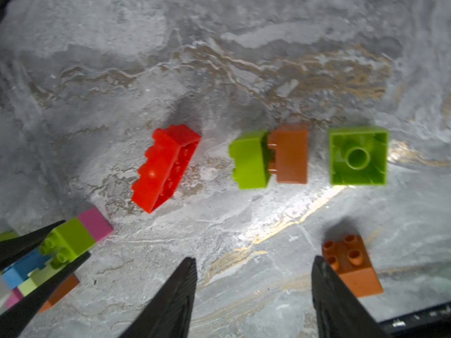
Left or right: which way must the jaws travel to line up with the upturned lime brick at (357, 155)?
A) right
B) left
A
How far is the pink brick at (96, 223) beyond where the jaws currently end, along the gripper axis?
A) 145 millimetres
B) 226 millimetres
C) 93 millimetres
C
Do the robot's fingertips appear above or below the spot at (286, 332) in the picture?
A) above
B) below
A
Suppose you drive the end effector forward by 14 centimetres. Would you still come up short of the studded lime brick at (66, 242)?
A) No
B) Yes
A
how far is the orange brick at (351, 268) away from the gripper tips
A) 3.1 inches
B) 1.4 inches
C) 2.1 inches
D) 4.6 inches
A
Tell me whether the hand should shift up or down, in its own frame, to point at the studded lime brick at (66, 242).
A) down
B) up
A
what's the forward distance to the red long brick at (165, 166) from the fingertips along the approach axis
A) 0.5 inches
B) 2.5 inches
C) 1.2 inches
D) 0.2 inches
B
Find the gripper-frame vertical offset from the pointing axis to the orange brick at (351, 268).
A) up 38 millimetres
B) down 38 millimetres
B
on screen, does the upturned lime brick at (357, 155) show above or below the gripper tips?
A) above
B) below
A
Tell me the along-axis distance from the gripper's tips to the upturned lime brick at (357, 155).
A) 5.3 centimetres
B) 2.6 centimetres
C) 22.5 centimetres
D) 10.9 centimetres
A
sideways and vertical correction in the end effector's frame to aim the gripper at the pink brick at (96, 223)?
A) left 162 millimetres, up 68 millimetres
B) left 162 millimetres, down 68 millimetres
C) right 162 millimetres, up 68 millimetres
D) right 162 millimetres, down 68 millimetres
B
